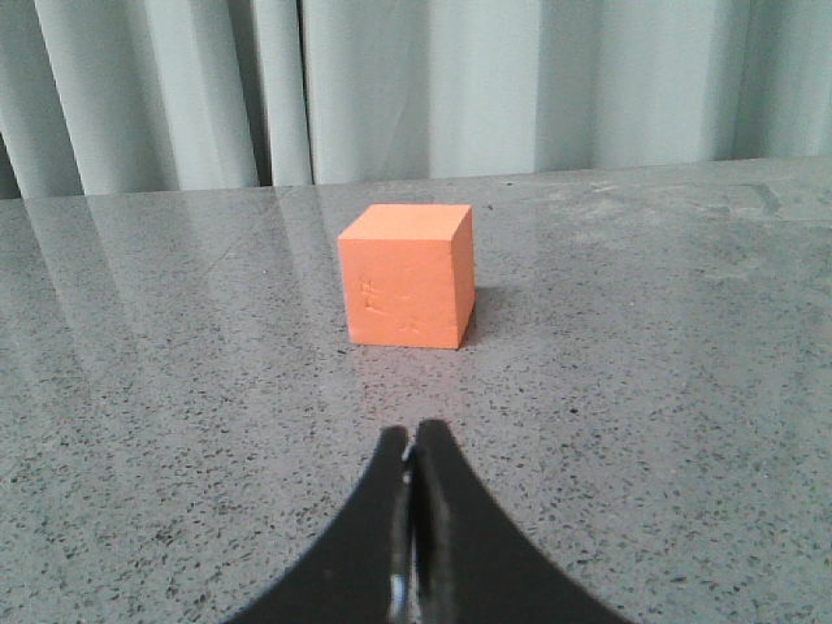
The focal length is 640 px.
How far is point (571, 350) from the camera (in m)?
0.323
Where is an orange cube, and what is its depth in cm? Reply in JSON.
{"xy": [406, 252], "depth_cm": 31.7}
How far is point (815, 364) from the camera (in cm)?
29.4
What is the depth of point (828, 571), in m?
0.193
